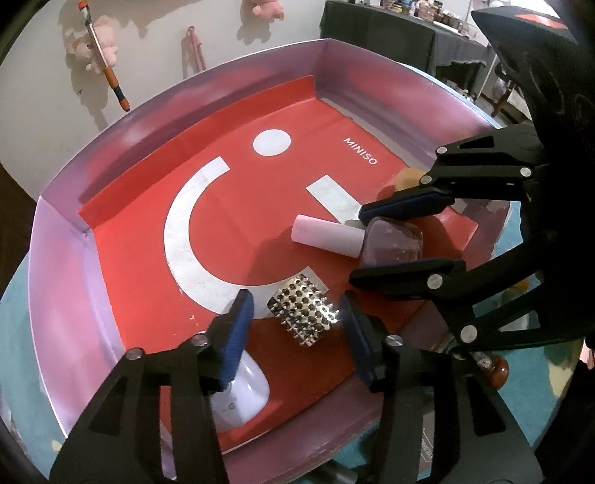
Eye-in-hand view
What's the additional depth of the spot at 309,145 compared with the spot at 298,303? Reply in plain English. It's 3.1 inches deeper.
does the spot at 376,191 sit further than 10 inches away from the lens No.
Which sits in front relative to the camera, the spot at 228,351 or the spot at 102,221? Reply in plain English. the spot at 228,351
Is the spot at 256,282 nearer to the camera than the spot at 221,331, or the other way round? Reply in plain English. Pretty sure it's the spot at 221,331.
